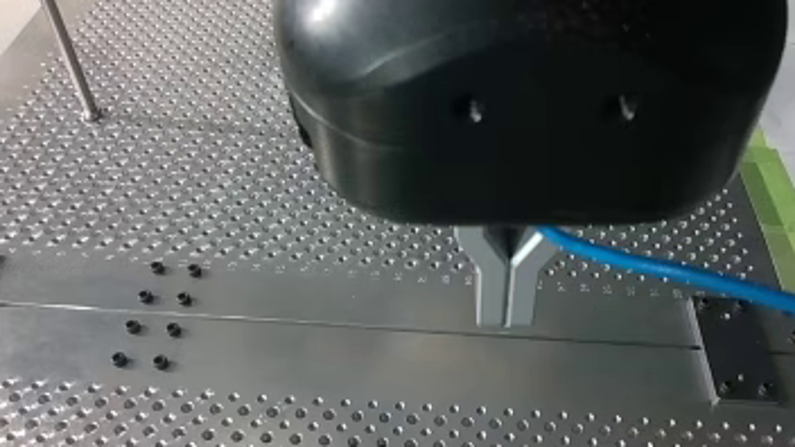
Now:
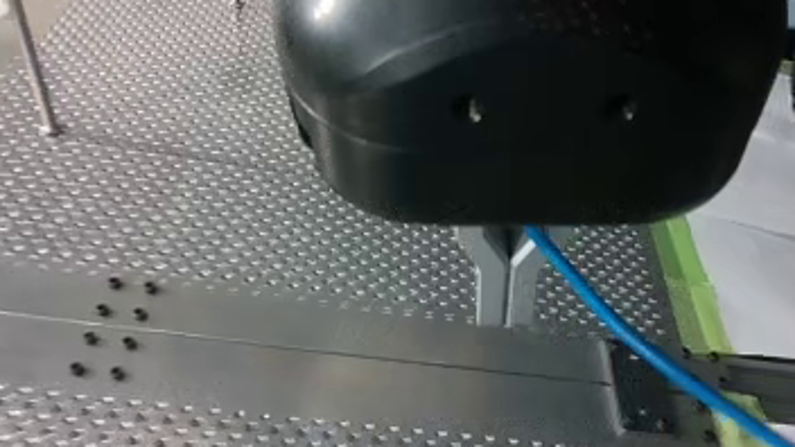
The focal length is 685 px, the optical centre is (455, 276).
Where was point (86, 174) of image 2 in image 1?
[127, 157]
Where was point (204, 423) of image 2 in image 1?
[253, 411]
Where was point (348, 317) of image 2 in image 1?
[403, 289]
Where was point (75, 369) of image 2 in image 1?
[118, 360]
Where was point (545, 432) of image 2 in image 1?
[628, 405]
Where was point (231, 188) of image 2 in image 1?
[276, 161]
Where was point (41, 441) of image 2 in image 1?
[87, 436]
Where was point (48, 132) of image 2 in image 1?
[88, 117]
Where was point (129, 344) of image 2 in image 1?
[174, 331]
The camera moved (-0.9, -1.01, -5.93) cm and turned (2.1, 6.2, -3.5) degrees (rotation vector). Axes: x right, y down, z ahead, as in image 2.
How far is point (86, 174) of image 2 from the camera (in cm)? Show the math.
Same point in image 1: (127, 157)
Lens distortion: small
Without the rotation = (127, 157) rotated by (-2.1, -6.2, 3.5) degrees = (41, 153)
Parallax in x = 41 - 86 = -45 px
Pixels from centre = 41 - 455 = -414 px
Depth = (focal length * move right - pixels from centre * move ahead) / parallax = (685 * (-0.9) - (-414) * (-5.93)) / (-45) = (-616.5 - 2455.02) / (-45) = -3071.52 / (-45) = 68.3 cm
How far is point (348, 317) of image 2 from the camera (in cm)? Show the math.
Same point in image 1: (403, 289)
Lens distortion: small
Without the rotation = (403, 289) rotated by (-2.1, -6.2, 3.5) degrees = (326, 309)
Parallax in x = 326 - 348 = -22 px
Pixels from centre = 326 - 455 = -129 px
Depth = (focal length * move right - pixels from centre * move ahead) / parallax = (685 * (-0.9) - (-129) * (-5.93)) / (-22) = (-616.5 - 764.97) / (-22) = -1381.47 / (-22) = 62.8 cm
